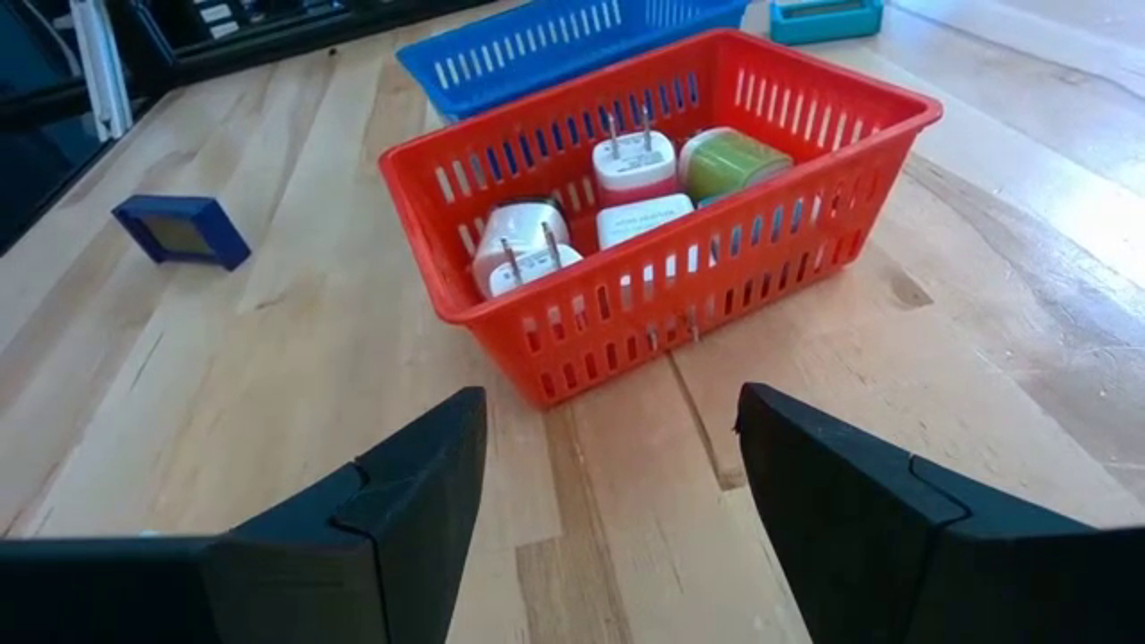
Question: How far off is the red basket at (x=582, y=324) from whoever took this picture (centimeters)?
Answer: 16.3

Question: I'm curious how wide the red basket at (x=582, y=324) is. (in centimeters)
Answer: 15.2

